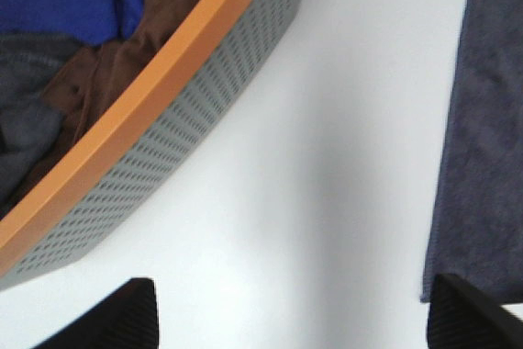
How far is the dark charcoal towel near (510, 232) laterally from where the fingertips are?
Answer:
Right 19.0 cm
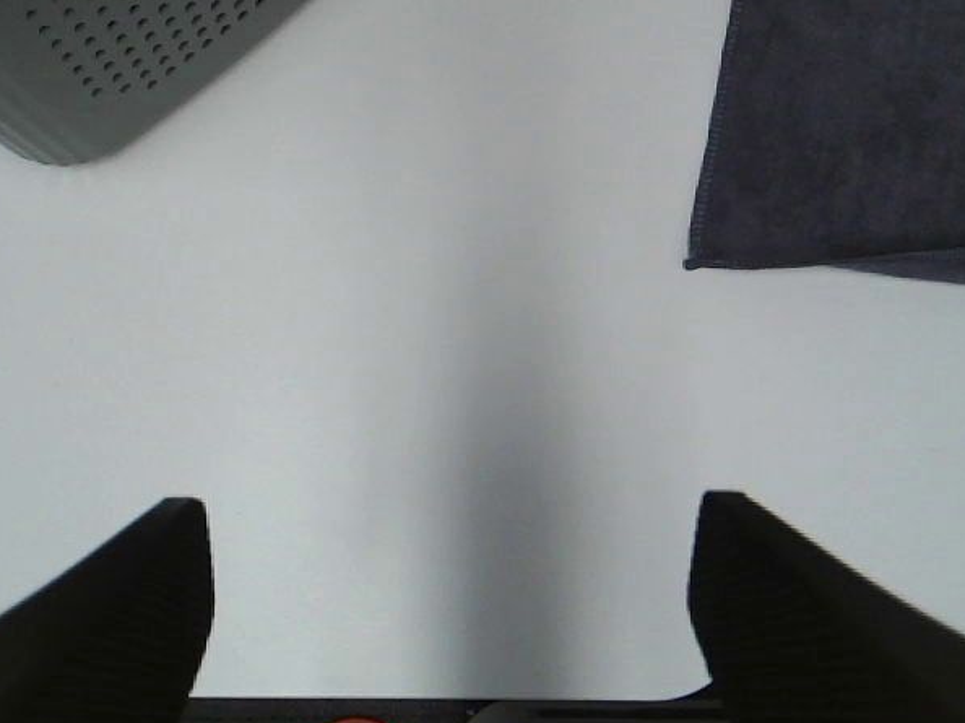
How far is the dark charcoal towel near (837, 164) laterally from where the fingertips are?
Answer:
Right 20.1 cm
